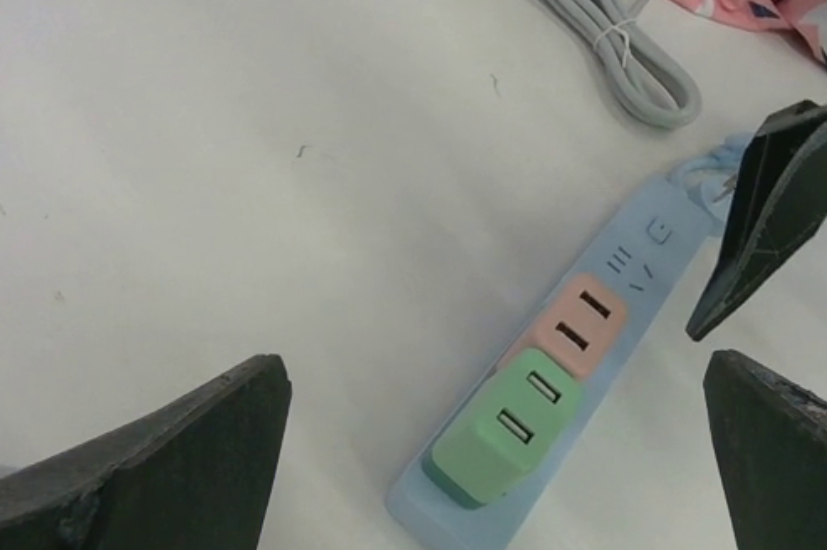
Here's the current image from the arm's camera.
From the camera's viewpoint, should the light-blue socket strip be moved left or right to close the sideways gap to the teal plug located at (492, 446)?
Left

If the arm picks up the teal plug and sets it down on the light-blue socket strip, is its sideways motion in the image rightward?
Yes

Suppose the teal plug and the light-blue socket strip were shifted, keeping their distances from the camera, so it looked straight through both. Which would be in front, the teal plug or the light-blue socket strip?
The teal plug

If a depth image from this camera shows near things brighter, would the light-blue socket strip appear darker than the teal plug?
Yes

In top-left-origin pixel coordinates, would checking whether the y of the light-blue socket strip is below the y of the teal plug numerically return true?
Yes

